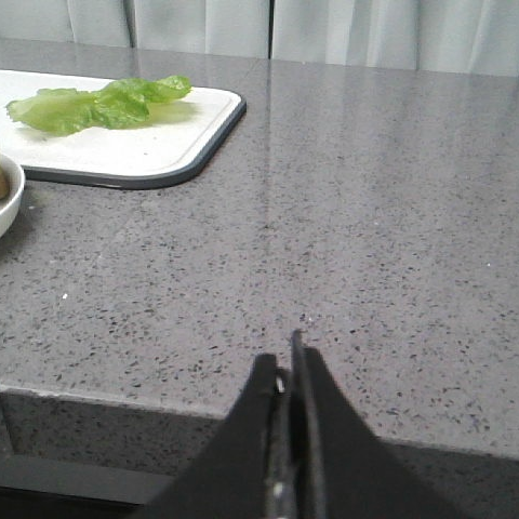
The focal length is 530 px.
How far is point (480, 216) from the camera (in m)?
0.344
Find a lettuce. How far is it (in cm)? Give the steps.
Location: (60, 110)
Opposite edges: (11, 117), (184, 96)
Size in pixels = √((184 - 11)² + (117 - 96)²) = 174 px
Physical size ≈ 13.9 cm
Distance = focal length · physical size / size in pixels = 530 · 13.9 / 174 = 42.3 cm
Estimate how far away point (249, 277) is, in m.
0.272
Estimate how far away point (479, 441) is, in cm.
18.9
